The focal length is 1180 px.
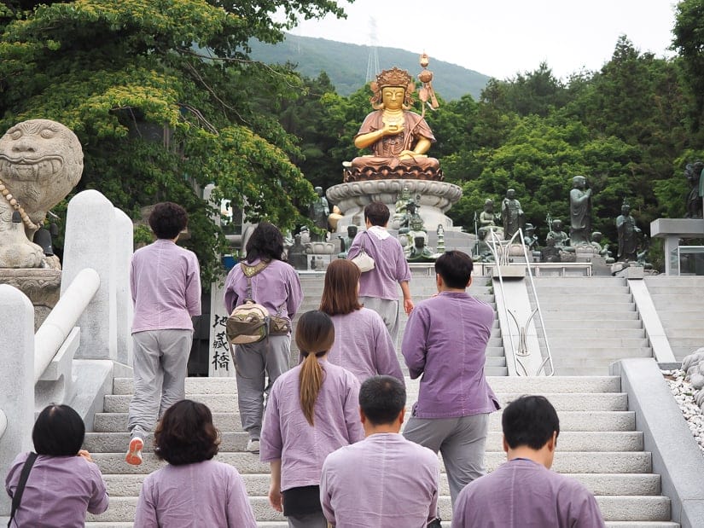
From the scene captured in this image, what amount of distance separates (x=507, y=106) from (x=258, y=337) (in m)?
44.6

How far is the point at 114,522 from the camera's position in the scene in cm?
692

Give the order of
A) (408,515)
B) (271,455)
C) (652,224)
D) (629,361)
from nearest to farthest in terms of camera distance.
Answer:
(408,515) → (271,455) → (629,361) → (652,224)

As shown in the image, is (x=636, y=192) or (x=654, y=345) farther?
(x=636, y=192)

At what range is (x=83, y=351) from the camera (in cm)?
910

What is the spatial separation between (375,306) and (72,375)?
223 centimetres

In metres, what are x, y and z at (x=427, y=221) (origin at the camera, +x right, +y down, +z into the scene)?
(1.77, -1.00, 27.78)

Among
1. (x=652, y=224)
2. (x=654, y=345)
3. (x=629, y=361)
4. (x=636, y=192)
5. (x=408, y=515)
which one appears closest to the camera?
(x=408, y=515)

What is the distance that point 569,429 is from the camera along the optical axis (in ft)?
26.6

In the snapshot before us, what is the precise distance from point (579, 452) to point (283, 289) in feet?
7.28

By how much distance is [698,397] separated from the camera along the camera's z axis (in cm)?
823

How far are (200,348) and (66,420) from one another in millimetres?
15997

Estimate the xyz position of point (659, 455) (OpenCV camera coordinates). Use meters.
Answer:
(1.93, 1.20, 7.41)

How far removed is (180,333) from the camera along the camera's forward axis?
24.0 ft

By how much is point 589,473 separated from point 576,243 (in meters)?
18.6

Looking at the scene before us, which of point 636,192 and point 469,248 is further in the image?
point 636,192

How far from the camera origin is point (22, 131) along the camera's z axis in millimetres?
9945

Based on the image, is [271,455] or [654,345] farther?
[654,345]

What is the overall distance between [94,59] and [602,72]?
1373 inches

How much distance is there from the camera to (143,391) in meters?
7.23

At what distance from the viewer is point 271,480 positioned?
17.2 feet

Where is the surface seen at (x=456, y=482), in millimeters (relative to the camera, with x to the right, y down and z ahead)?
(501, 1043, 5637)

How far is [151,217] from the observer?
732 cm
